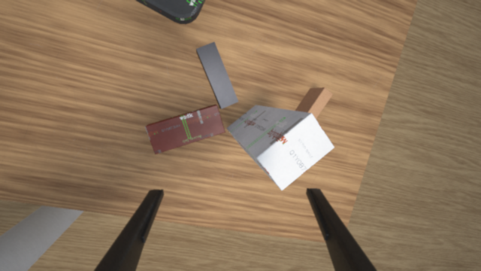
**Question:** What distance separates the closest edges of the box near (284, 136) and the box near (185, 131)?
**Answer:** ~6 millimeters.

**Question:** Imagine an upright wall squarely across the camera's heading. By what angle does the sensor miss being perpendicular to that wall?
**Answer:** ~14 degrees.

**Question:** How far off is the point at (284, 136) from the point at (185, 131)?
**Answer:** ~208 millimeters.

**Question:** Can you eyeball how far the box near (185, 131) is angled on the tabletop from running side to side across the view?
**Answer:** ~16 degrees.

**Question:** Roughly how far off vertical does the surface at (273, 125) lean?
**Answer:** ~0 degrees.

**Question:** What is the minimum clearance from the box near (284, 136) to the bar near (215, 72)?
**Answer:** ~27 millimeters.

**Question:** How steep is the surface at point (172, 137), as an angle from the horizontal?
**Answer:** ~0 degrees.

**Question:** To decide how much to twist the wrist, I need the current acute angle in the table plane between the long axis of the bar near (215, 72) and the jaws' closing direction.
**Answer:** ~68 degrees.

